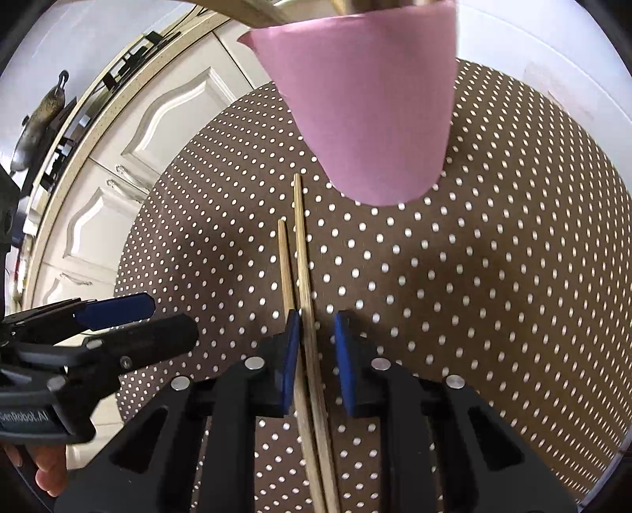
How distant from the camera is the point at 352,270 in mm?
124

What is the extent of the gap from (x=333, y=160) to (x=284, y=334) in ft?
0.267

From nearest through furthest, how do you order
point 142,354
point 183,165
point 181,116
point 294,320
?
point 142,354 → point 294,320 → point 183,165 → point 181,116

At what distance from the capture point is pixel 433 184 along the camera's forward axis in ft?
0.401

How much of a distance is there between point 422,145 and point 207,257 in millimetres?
150

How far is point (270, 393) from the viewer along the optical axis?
0.215 ft

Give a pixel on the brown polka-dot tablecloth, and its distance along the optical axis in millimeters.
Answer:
[494, 296], 97 millimeters

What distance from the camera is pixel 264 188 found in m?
0.163

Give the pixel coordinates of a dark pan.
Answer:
(40,118)

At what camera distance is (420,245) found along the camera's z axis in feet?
0.377

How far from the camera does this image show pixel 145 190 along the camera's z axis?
0.515m

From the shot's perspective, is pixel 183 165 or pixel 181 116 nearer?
pixel 183 165

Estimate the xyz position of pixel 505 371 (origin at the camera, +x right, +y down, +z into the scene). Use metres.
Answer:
(0.093, 0.055, 0.083)

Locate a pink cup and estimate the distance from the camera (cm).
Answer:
(371, 111), 6.9 cm

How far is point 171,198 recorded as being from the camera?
0.660 ft

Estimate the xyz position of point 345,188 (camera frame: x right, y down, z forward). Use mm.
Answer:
(16, -39, 130)

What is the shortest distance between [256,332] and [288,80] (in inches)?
4.93

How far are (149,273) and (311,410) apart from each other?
0.176 meters

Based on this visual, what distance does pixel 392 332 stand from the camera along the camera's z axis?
106 mm

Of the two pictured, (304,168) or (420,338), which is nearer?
(420,338)
